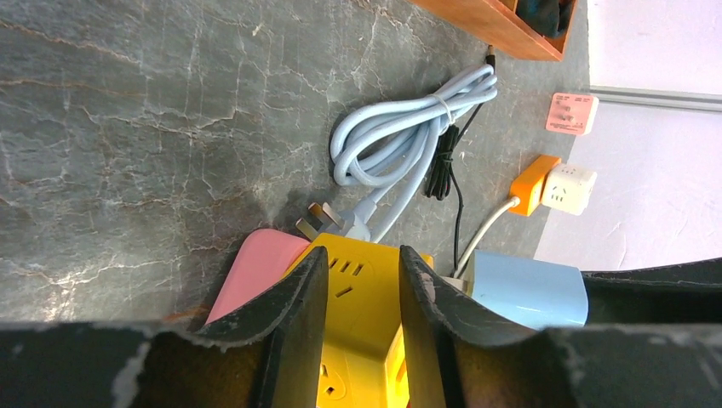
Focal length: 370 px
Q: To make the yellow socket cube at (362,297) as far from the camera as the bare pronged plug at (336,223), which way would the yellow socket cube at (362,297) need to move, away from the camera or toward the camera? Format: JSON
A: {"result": "away from the camera"}
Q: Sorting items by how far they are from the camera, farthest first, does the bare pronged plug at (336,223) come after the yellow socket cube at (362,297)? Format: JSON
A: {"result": "no"}
